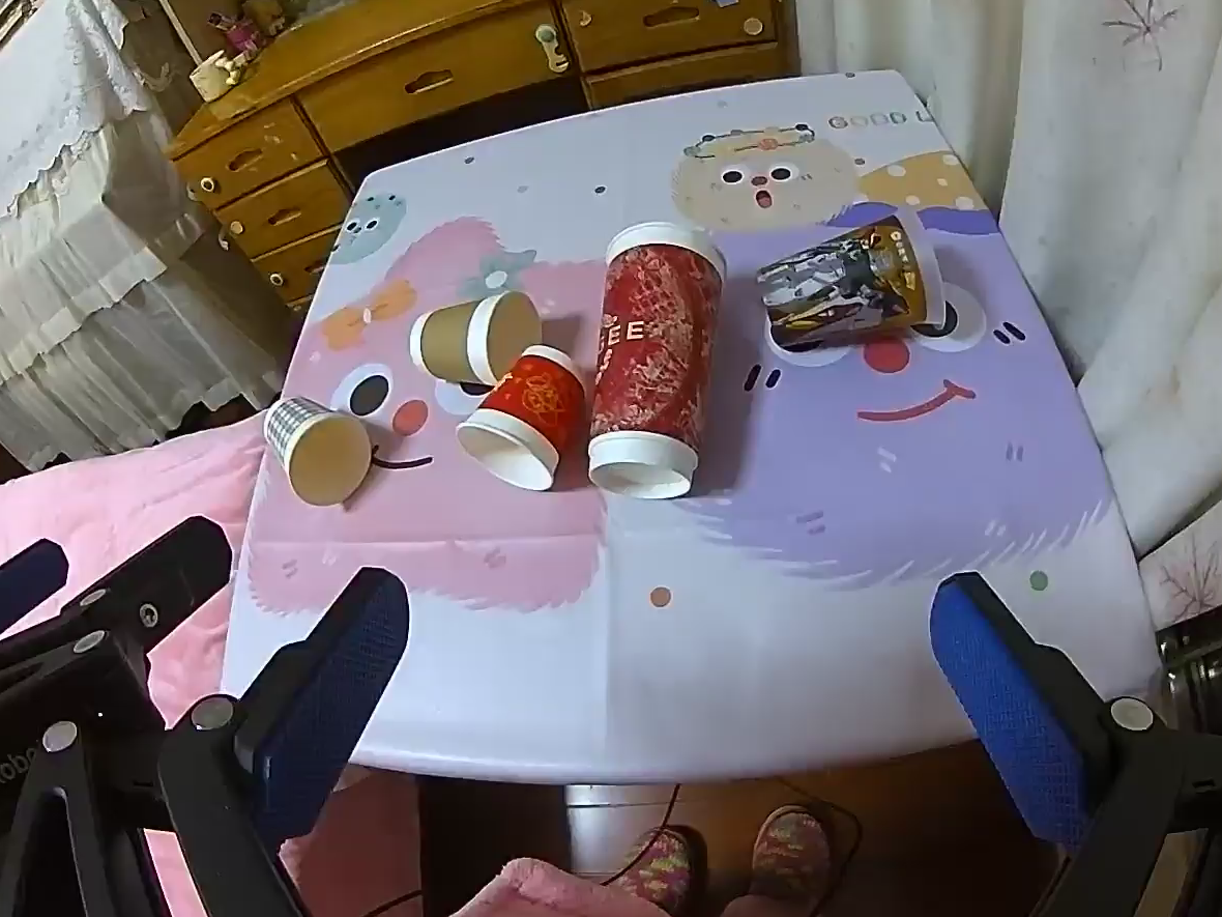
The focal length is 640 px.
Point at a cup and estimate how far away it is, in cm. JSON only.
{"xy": [661, 296], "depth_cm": 41.5}
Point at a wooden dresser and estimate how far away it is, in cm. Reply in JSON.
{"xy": [649, 2], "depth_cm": 89.4}
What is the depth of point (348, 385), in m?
0.54
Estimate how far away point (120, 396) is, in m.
1.28
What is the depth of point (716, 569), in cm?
39.2
